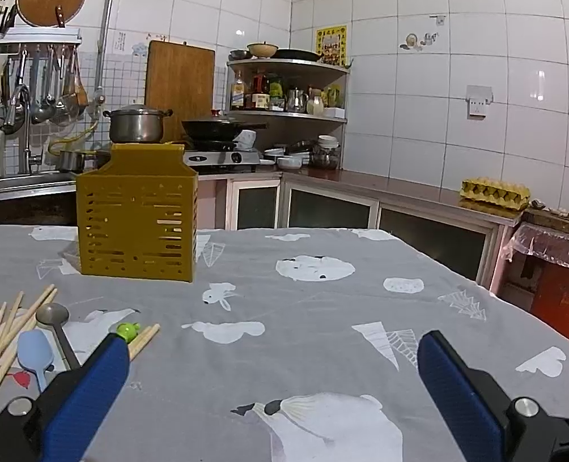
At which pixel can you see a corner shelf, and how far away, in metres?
[288,86], 2.124 metres

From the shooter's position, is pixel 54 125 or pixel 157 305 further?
pixel 54 125

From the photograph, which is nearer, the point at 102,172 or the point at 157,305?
the point at 157,305

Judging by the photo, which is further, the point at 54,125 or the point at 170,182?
the point at 54,125

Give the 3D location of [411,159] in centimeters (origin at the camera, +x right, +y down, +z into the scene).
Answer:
(71.0, -39.5, 183.1)

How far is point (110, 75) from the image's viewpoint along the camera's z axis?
1.501 meters

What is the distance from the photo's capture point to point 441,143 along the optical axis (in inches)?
66.62

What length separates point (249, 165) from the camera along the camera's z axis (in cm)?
169.4

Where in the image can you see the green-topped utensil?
[127,330]

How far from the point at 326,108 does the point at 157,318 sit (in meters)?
1.950

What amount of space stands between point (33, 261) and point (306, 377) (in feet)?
1.330

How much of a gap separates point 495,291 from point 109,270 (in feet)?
4.199

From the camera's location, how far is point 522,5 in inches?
46.49

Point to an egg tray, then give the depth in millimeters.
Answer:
[495,191], 1282 millimeters

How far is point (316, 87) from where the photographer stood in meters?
2.118

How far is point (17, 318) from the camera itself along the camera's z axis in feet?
0.907

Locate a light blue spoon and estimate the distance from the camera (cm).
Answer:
(34, 354), 22.1 cm

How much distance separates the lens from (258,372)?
26.5 centimetres

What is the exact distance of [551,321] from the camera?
1.112 metres

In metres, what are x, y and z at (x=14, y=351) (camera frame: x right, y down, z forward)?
(-0.236, 0.106, 0.225)

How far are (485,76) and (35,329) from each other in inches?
76.60
